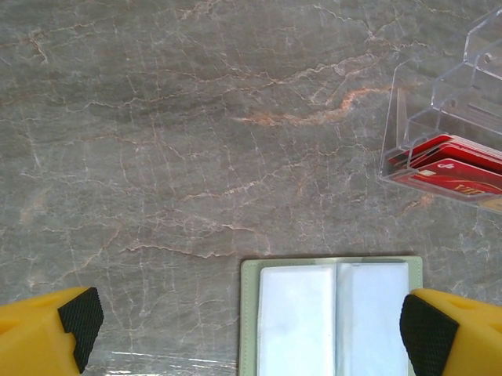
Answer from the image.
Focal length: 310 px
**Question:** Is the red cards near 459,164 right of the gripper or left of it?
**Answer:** Right

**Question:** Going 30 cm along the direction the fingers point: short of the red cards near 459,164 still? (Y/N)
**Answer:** N

